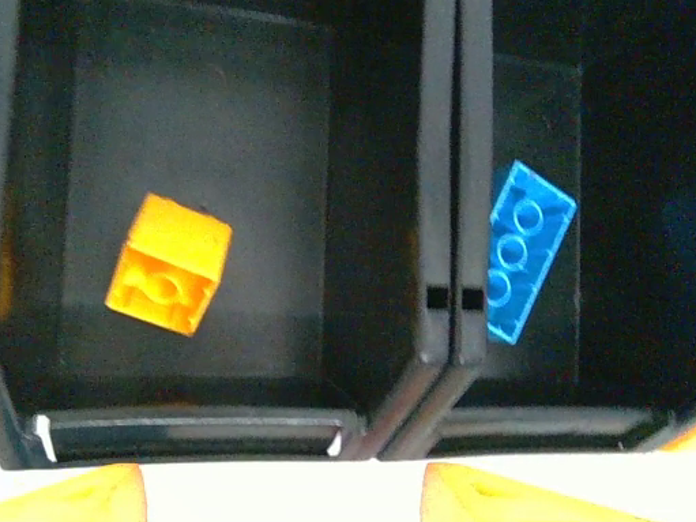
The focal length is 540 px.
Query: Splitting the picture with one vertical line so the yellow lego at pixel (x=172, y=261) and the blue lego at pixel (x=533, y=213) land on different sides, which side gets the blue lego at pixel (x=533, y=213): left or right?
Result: Right
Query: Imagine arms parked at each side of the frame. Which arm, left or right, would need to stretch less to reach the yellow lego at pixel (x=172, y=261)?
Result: Left
